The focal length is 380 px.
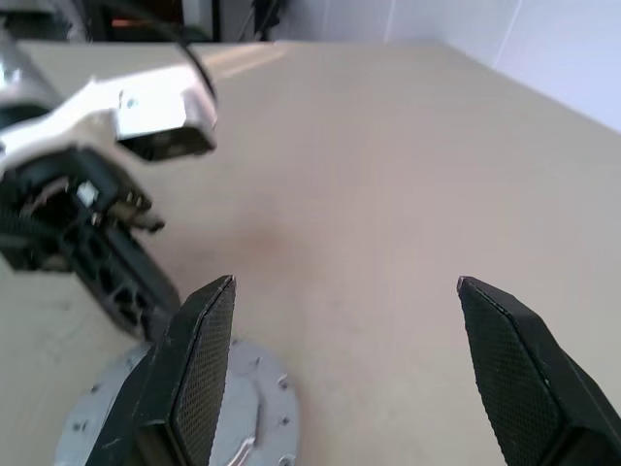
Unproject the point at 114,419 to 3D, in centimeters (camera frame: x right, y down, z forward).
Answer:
(-3.1, 3.0, 6.1)

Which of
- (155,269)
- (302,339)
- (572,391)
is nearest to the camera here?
(572,391)

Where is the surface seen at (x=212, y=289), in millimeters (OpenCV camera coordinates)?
(-22, 14, 92)

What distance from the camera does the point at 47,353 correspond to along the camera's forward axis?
207 millimetres

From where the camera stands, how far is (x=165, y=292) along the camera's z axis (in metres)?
0.153

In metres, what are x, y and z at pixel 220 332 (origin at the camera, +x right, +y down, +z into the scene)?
(-0.020, 0.023, 0.089)

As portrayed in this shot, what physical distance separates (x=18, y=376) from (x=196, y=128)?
0.520 ft

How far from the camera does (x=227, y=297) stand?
0.310 ft

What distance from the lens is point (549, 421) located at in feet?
0.207

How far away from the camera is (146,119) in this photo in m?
0.160

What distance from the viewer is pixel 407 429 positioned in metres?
0.186

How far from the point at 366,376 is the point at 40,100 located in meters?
0.210

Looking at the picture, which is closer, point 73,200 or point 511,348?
point 511,348

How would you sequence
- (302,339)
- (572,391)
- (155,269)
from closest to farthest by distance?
(572,391) < (155,269) < (302,339)

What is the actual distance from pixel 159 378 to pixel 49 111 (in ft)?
0.532

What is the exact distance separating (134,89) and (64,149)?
0.130ft

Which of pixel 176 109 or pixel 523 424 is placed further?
pixel 176 109

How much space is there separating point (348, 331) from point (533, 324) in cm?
15.8

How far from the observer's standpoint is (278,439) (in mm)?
168

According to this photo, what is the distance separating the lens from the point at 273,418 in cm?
17.4

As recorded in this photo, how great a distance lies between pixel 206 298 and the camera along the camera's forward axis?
8.6 centimetres

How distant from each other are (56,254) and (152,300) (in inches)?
2.45

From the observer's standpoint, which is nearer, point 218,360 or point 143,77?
point 218,360
